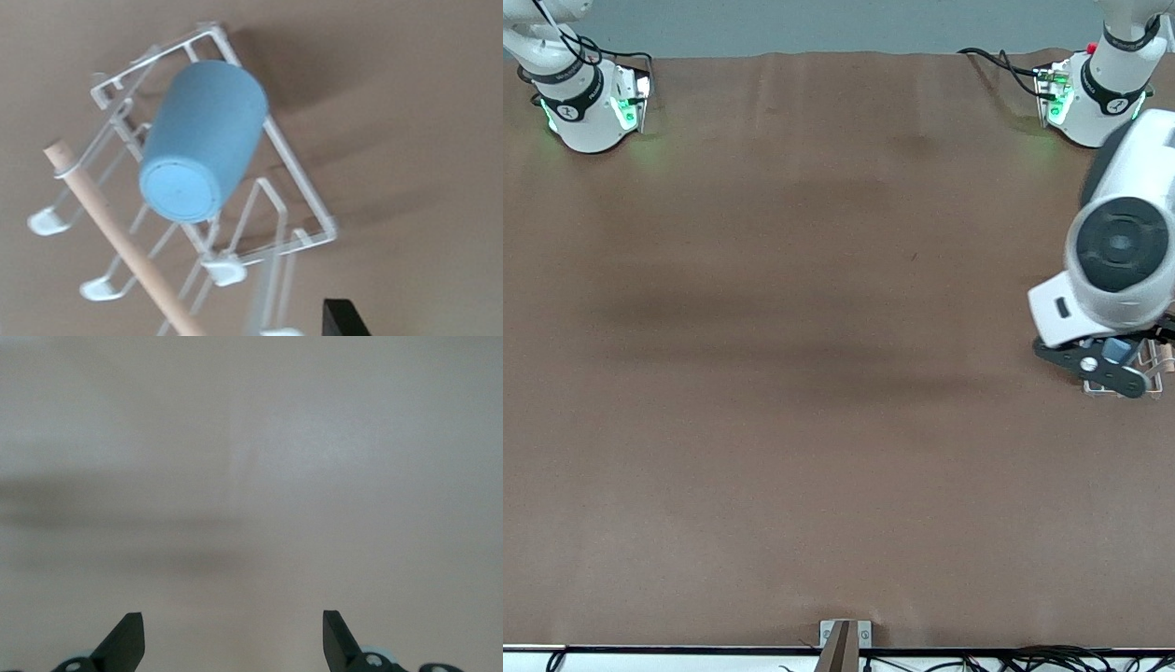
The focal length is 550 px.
gripper-frame vertical shift to the cup at (202, 140) = Up 3.7 cm
left/right shift for the cup at (202, 140) = Right 1.5 cm
axial distance tip to the cup at (202, 140) = 17.1 cm
